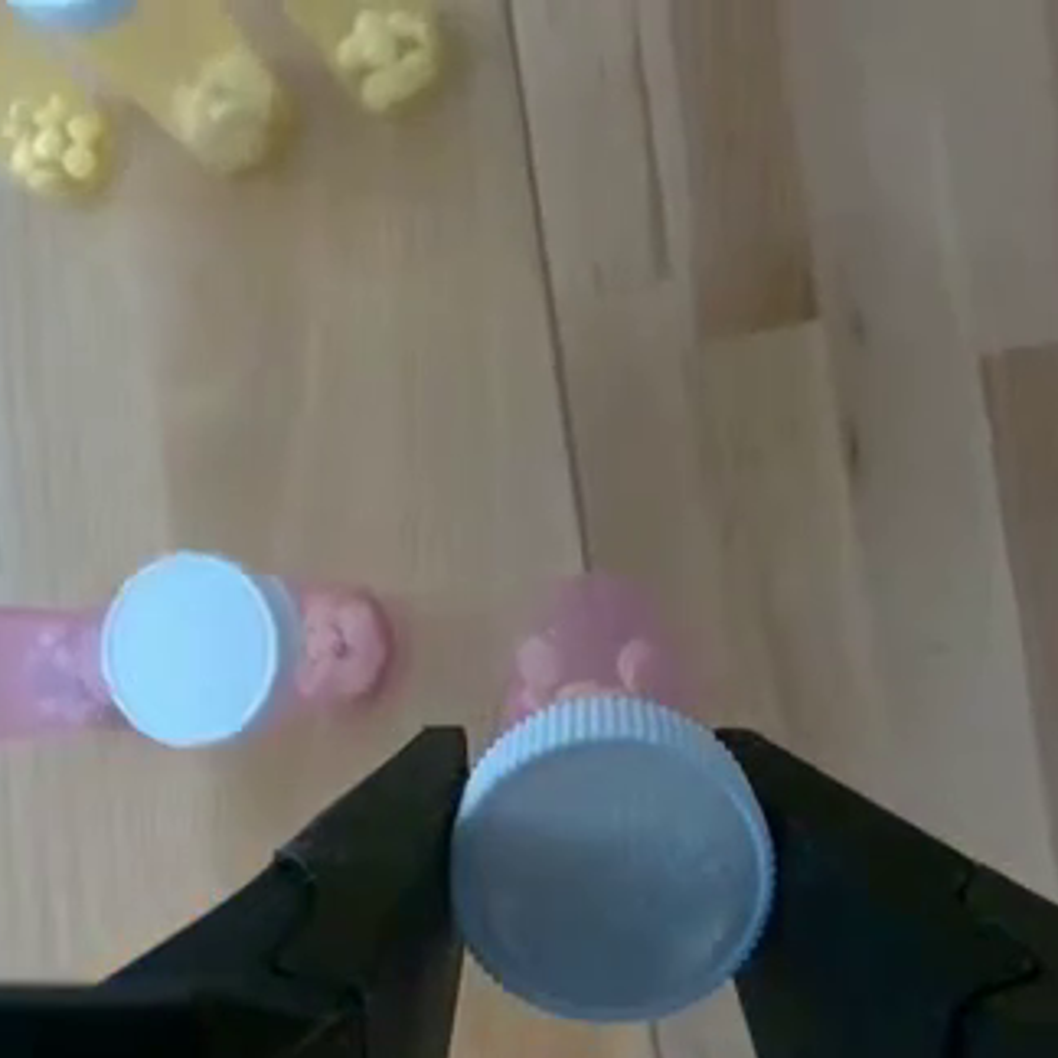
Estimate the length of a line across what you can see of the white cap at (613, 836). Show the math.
True span ~ 2.7 cm
Edge pixels: (613, 693), (613, 1020)
Span in pixels = 1020 - 693 = 327 px
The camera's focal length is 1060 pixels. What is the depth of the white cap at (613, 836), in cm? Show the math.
Distance from the camera = focal length * true span / span in pixels = 1060 * 2.7 / 327 = 8.8 cm
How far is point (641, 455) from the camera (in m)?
0.341
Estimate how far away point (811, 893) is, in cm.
7.9
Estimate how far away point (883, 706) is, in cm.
32.5
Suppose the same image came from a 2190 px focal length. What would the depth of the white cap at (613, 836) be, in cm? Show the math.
Distance from the camera = focal length * true span / span in pixels = 2190 * 2.7 / 327 = 18.1 cm
